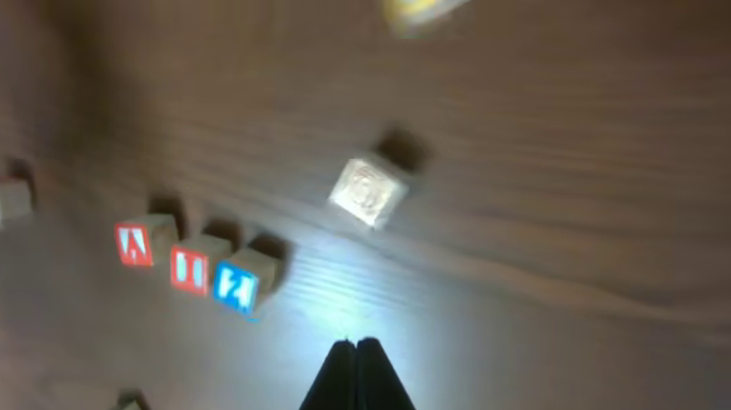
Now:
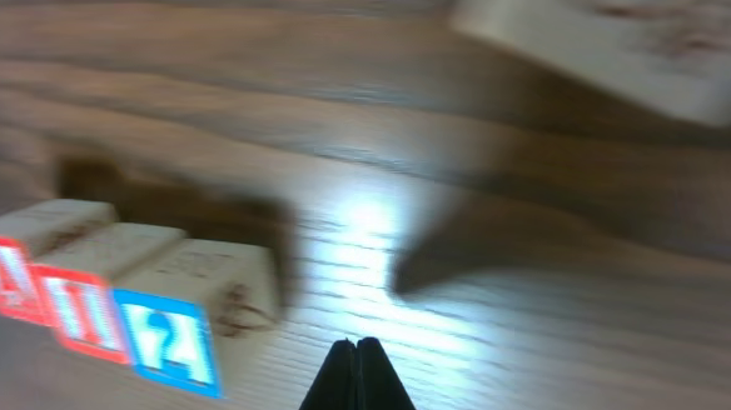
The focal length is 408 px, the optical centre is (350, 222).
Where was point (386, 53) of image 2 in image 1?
[319, 196]
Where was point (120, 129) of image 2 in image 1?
[213, 202]
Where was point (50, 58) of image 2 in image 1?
[189, 169]
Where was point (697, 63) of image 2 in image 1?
[398, 216]
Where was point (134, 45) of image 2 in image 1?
[229, 174]
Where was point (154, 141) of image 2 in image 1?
[228, 209]
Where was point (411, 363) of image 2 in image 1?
[319, 308]
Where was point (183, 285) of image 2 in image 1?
[238, 265]
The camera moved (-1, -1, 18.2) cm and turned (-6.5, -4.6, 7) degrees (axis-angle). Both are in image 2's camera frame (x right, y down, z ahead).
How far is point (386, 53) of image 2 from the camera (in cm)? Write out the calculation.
Match in image 1: (319, 196)
Lens distortion: small
Without the rotation = (319, 196) rotated by (6.5, 4.6, -7) degrees = (346, 151)
Disparity in y = 151 - 53 = 98 px
Pixels from centre = 151 - 222 = -71 px
Depth = (focal length × move down - pixels from centre × move ahead) / disparity = (408 × (-1) - (-71) × 18.2) / 98 = (-408 - (-1292.2)) / 98 = 884.2 / 98 = 9.0 cm
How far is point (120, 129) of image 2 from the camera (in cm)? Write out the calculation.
Match in image 1: (213, 202)
Lens distortion: small
Without the rotation = (213, 202) rotated by (6.5, 4.6, -7) degrees = (243, 171)
Disparity in x = 243 - 120 = 123 px
Pixels from centre = 243 - 350 = -107 px
Depth = (focal length × move right - pixels from centre × move ahead) / disparity = (408 × (-1) - (-107) × 18.2) / 123 = (-408 - (-1947.4)) / 123 = 1539.4 / 123 = 12.5 cm
